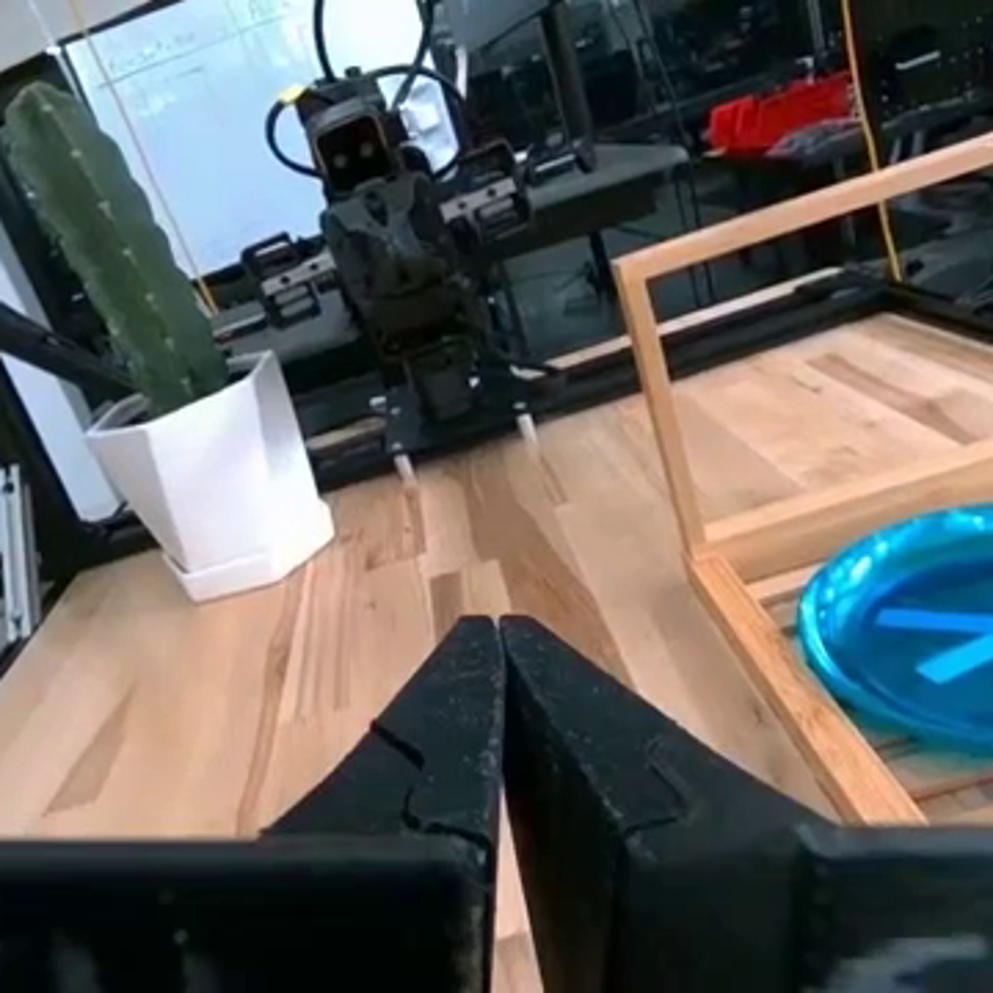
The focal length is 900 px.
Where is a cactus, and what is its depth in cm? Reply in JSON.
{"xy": [64, 161], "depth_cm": 55.6}
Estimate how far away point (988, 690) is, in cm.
31.9
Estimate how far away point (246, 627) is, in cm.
57.8
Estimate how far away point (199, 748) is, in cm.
46.4
